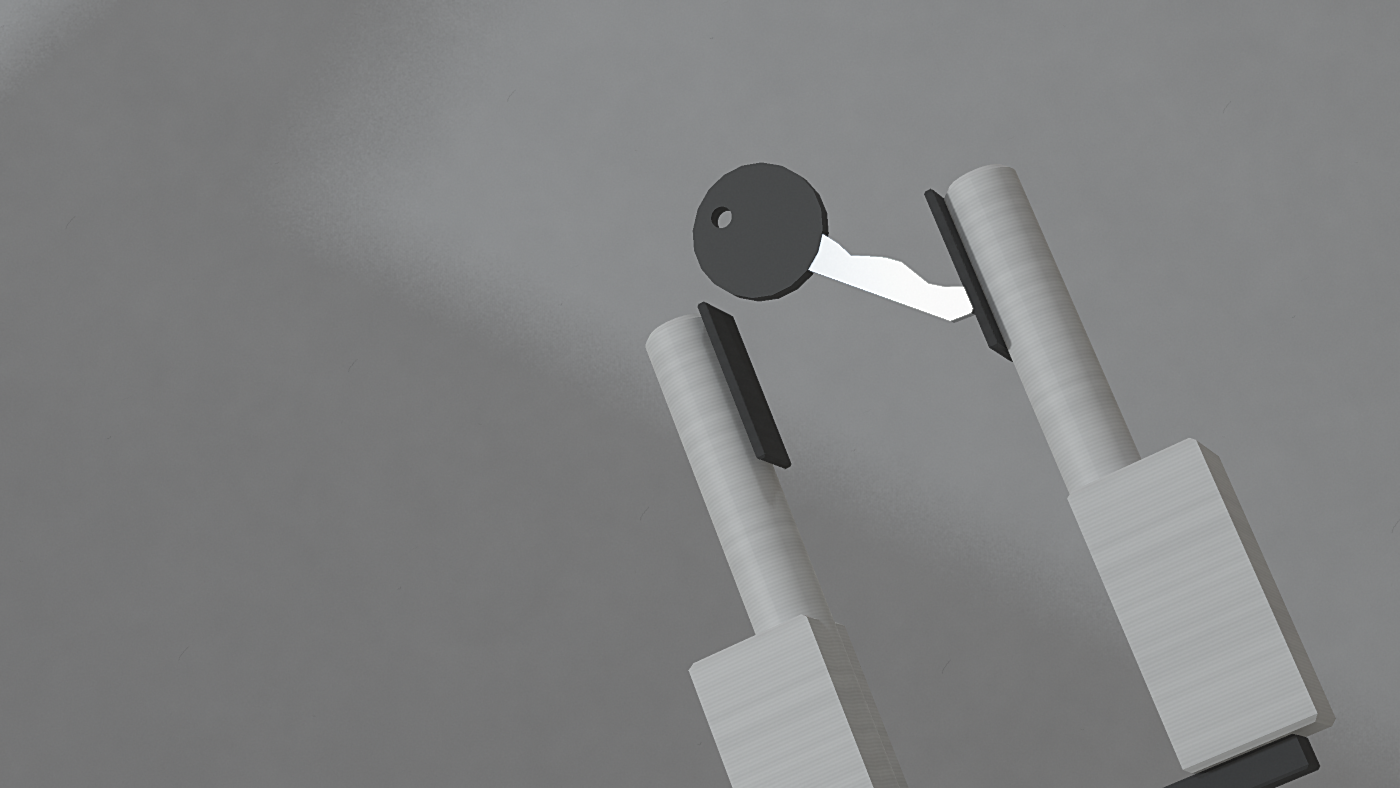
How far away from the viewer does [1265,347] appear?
1.529 m

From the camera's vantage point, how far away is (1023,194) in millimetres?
466

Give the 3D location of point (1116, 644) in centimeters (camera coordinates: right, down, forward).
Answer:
(23.0, 13.9, 147.8)

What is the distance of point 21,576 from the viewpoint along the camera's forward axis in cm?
148.8

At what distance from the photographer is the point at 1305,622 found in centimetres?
148.2

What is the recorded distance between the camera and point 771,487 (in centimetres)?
47.3

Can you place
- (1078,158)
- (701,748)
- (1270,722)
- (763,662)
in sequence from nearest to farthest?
(1270,722) → (763,662) → (701,748) → (1078,158)

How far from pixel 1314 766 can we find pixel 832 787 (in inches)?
3.14

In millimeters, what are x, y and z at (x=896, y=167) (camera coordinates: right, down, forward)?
(115, -132, 1561)

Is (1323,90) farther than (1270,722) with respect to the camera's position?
Yes

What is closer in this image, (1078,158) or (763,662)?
(763,662)

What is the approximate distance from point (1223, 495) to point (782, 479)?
3.500 feet

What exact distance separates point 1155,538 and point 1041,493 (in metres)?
1.071

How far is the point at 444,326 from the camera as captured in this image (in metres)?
1.532

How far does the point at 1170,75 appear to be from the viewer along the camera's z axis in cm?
157.9

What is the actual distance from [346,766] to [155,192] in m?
0.357

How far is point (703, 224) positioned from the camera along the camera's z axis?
48.7 centimetres

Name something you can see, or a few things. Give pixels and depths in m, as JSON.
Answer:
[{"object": "key", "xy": [796, 245], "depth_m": 0.480}]
